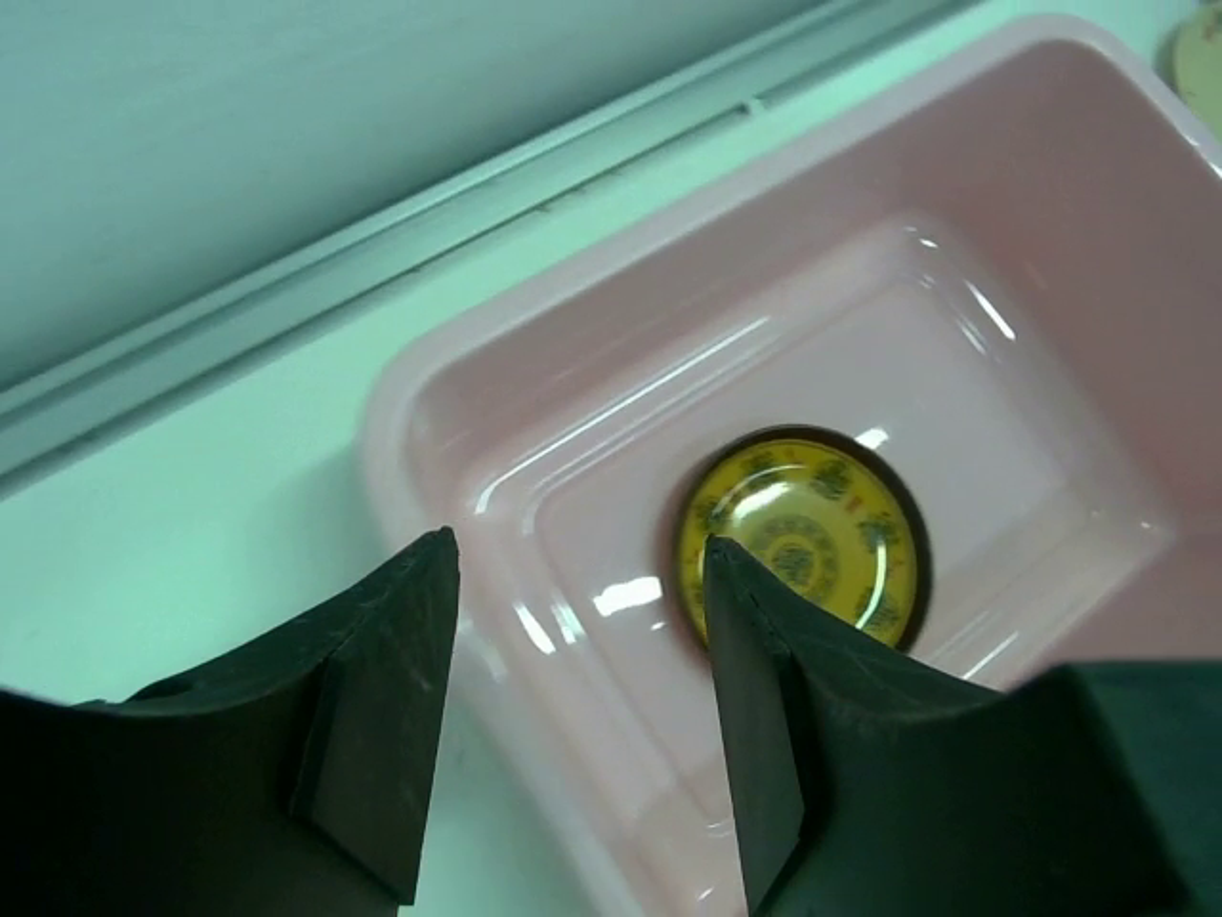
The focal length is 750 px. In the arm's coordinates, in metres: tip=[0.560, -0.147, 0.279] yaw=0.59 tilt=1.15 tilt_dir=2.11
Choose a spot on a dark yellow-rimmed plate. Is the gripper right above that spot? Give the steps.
Dark yellow-rimmed plate: pixel (808, 497)
Spot straight below the gripper: (542, 628)
Gap right in the picture ≈ 0.148 m
Gap up in the picture ≈ 0.072 m
Picture right, in the arm's axes = (cos(yaw), sin(yaw)) = (cos(0.59), sin(0.59)) = (0.831, 0.556)
Picture up, in the arm's axes = (-sin(yaw), cos(yaw)) = (-0.556, 0.831)
Move = gap right × picture right + gap up × picture up = 0.148 × (0.831, 0.556) + 0.072 × (-0.556, 0.831) = (0.083, 0.142) m
New position = tip + move = (0.560, -0.147) + (0.083, 0.142) = (0.643, -0.005) m
Distance to move = √(0.083² + 0.142²) = 0.164 m
Lined up (within 0.02 m)? 0.164 ≥ 0.02, so no
